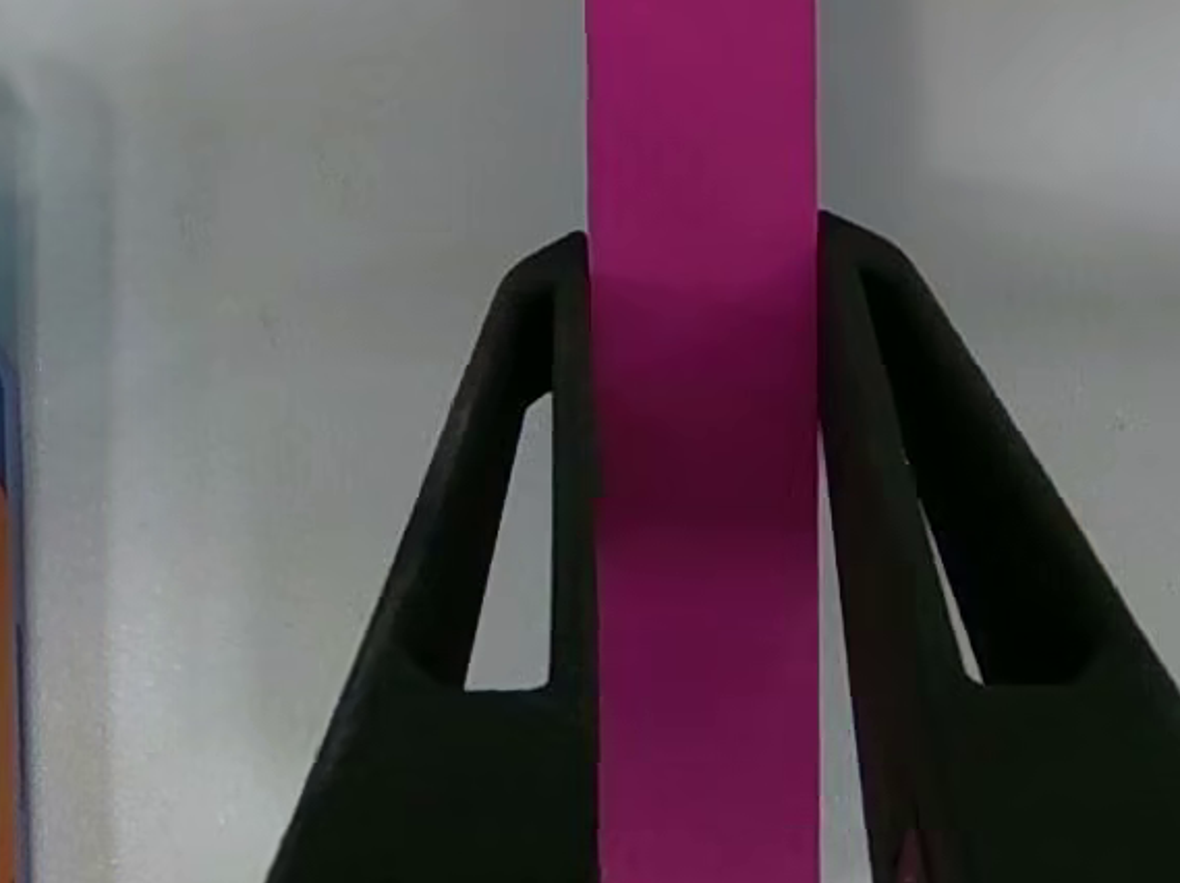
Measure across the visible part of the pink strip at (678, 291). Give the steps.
True span ≈ 1.9 cm
Opposite edges: (589, 292), (817, 290)
Apparent span = √((817 - 589)² + (292 - 290)²) = 228 px
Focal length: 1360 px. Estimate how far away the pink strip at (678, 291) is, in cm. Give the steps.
Distance from the camera = focal length · true span / apparent span = 1360 · 1.9 / 228 = 11.3 cm
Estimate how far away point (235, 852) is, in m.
0.139
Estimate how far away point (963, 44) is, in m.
0.129
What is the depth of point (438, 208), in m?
0.132
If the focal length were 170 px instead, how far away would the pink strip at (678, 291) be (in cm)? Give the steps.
Distance from the camera = focal length · true span / apparent span = 170 · 1.9 / 228 = 1.4 cm
